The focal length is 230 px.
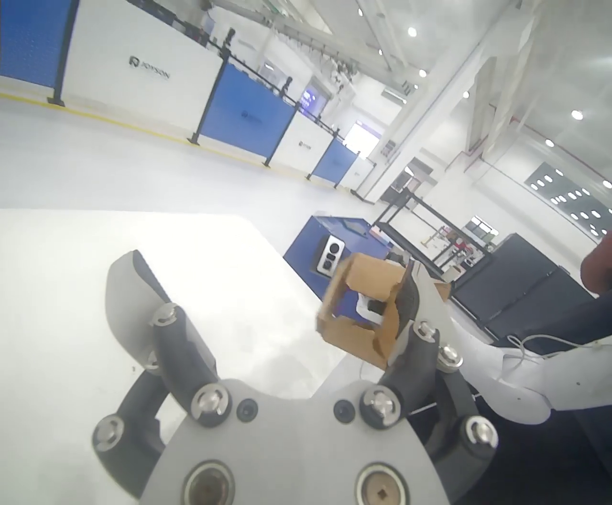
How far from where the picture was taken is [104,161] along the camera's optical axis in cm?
183.0

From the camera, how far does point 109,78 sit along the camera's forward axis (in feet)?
7.27

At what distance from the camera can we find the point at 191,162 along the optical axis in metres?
2.70

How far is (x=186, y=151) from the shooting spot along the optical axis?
283.3 centimetres

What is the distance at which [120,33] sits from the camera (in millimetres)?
2008

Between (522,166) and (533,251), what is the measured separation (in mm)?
3754

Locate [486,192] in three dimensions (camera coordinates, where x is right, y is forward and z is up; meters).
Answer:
(5.049, 5.851, 1.598)

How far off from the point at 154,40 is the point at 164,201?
185.9 centimetres

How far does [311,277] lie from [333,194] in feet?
15.33

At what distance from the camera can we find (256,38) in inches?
181.54

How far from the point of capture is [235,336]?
46.7cm

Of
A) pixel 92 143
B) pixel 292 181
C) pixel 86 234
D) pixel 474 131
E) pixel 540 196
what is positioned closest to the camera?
pixel 86 234

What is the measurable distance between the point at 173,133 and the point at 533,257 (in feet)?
17.51

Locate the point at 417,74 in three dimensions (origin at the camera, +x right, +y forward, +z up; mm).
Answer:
(2705, 4912, 4010)

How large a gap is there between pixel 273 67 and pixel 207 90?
10.100ft

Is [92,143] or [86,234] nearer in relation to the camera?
[86,234]

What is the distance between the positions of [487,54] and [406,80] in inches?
65.30

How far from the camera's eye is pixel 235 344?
45.6 centimetres

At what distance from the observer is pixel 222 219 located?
77.3 cm

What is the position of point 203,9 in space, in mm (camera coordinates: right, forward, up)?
(-1745, 3901, 4527)

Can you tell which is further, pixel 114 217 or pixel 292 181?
pixel 292 181

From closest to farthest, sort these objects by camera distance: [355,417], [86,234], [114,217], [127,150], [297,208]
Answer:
[355,417] < [86,234] < [114,217] < [127,150] < [297,208]

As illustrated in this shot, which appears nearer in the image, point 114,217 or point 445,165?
point 114,217
